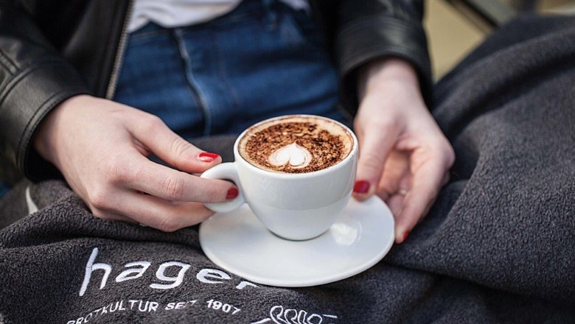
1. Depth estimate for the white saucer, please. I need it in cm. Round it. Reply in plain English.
Looks like 67 centimetres.
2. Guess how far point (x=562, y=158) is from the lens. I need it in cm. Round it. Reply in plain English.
I'd estimate 73 centimetres.
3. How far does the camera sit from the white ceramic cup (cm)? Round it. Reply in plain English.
Depth: 64 centimetres.
